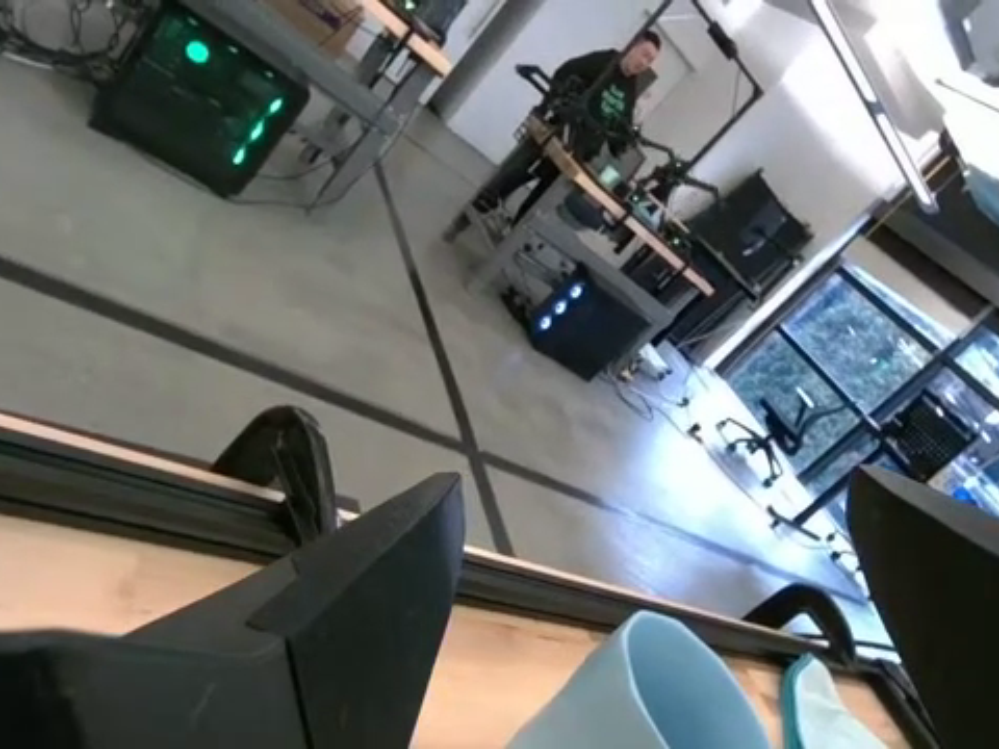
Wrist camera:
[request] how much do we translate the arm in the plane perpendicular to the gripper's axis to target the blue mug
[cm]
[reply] right 3.4 cm, then down 18.5 cm
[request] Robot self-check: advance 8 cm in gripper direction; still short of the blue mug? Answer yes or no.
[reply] yes
